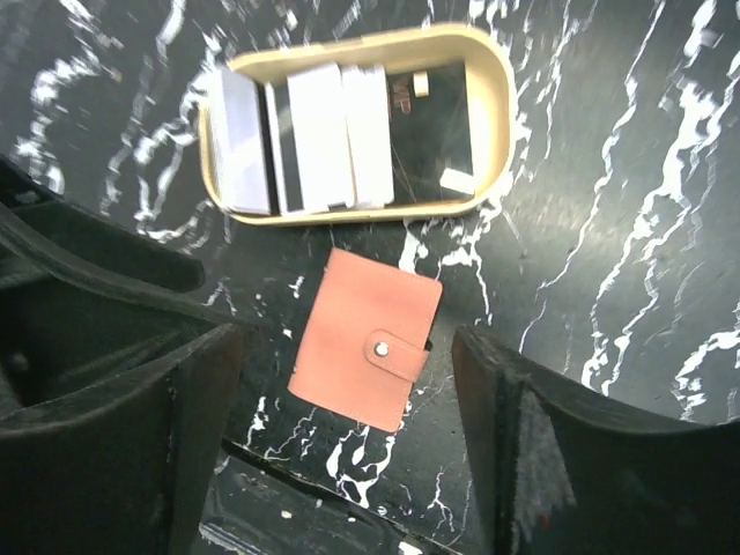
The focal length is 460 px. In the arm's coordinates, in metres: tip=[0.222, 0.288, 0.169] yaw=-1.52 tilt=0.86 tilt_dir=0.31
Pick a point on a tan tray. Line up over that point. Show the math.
Tan tray: at (412, 49)
Spot straight below the gripper: (414, 297)
Offset right in the image: about -0.001 m
Offset up in the image: about 0.147 m
Image right, in the arm's axes = (cos(yaw), sin(yaw)) = (cos(-1.52), sin(-1.52)) = (0.051, -0.999)
Image up, in the arm's axes = (-sin(yaw), cos(yaw)) = (0.999, 0.051)
Move = offset right * image right + offset up * image up = -0.001 * (0.051, -0.999) + 0.147 * (0.999, 0.051) = (0.147, 0.008) m
Target = tip + move = (0.222, 0.288) + (0.147, 0.008) = (0.369, 0.296) m
Length of the move = sqrt(0.147^2 + 0.008^2) = 0.147 m
Lined up before the move (within 0.02 m)? 0.147 >= 0.02, so no
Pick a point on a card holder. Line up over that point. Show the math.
Card holder: at (361, 359)
Spot straight below the gripper: (414, 297)
Offset right in the image: about -0.034 m
Offset up in the image: about -0.040 m
Image right, in the arm's axes = (cos(yaw), sin(yaw)) = (cos(-1.52), sin(-1.52)) = (0.051, -0.999)
Image up, in the arm's axes = (-sin(yaw), cos(yaw)) = (0.999, 0.051)
Move = offset right * image right + offset up * image up = -0.034 * (0.051, -0.999) + (-0.040) * (0.999, 0.051) = (-0.042, 0.032) m
Target = tip + move = (0.222, 0.288) + (-0.042, 0.032) = (0.180, 0.320) m
Length of the move = sqrt((-0.042)^2 + 0.032^2) = 0.053 m
Lined up before the move (within 0.02 m)? 0.053 >= 0.02, so no
